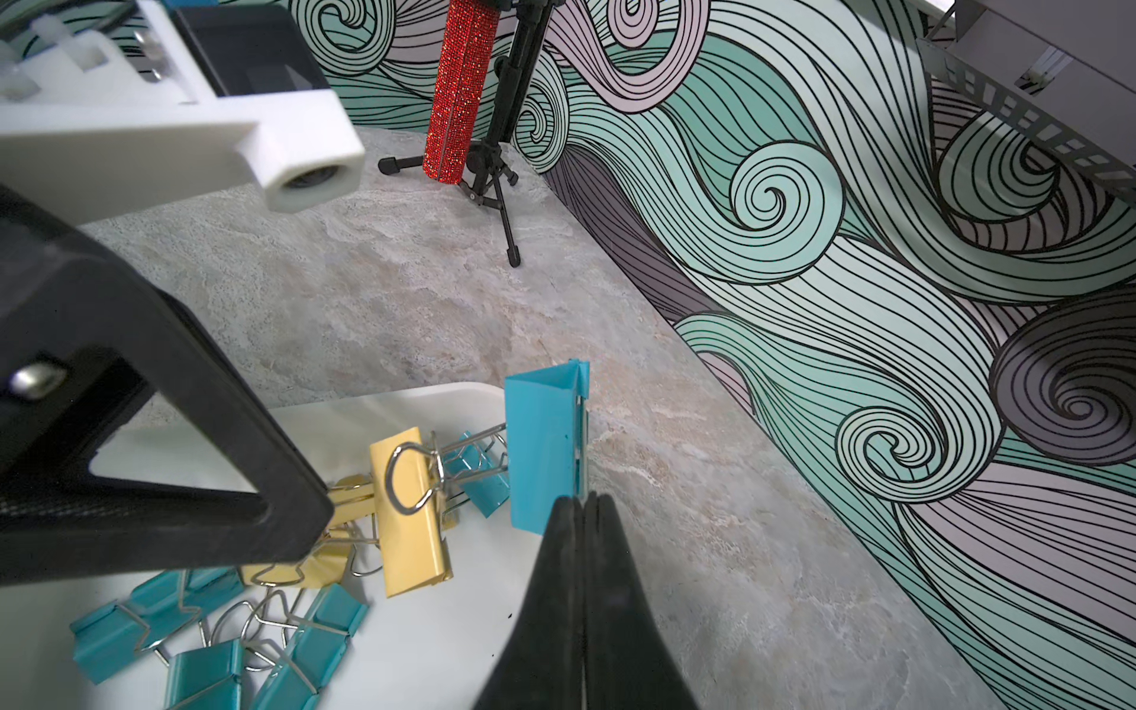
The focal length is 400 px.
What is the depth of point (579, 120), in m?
0.643
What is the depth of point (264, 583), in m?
0.203
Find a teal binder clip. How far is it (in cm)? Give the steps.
Position in the image: (546, 415)
Opposite edges: (508, 446), (586, 446)
Size in the image = 586 - 508 = 78 px
Physical size ≈ 2.6 cm
Distance = focal length · physical size / size in the image = 400 · 2.6 / 78 = 13.3 cm
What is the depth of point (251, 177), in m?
0.125
